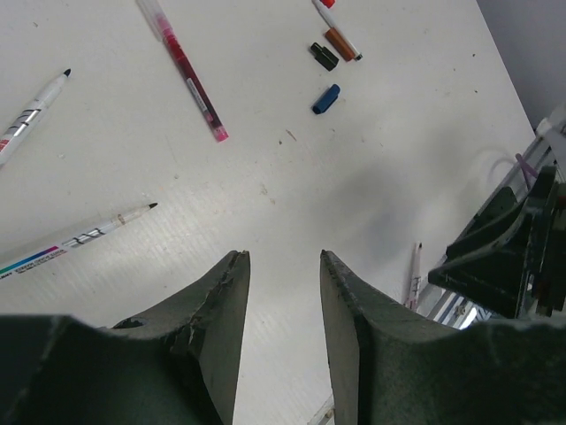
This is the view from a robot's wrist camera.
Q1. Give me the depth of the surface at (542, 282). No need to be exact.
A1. The surface at (542, 282) sits about 10 in away.

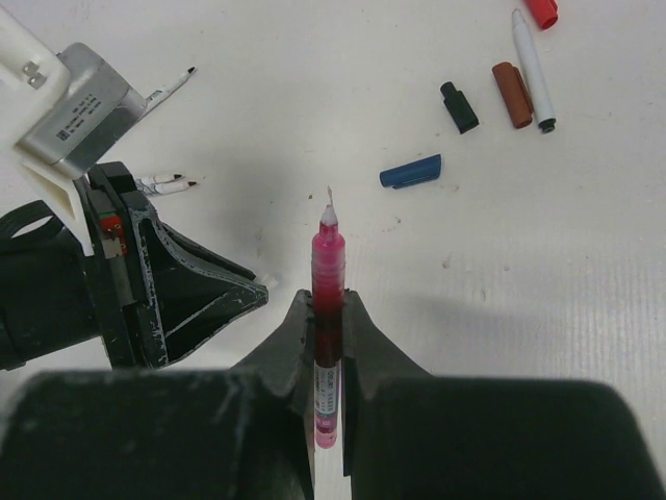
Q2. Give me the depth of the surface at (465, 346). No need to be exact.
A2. The surface at (465, 346) sits about 10 in away.

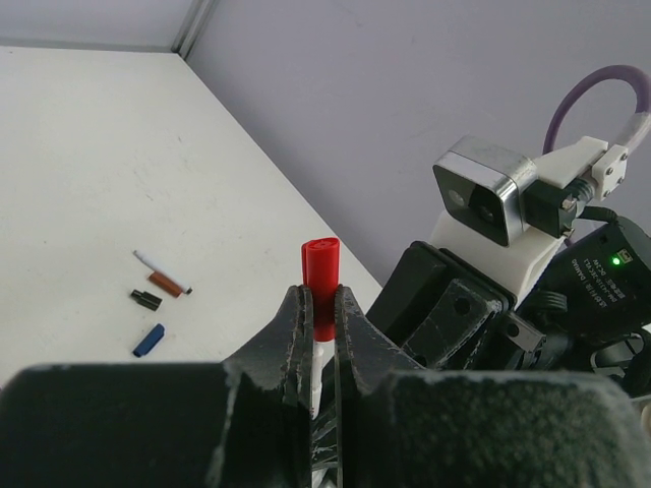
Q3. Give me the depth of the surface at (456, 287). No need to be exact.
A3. The surface at (456, 287) sits about 7 in away.

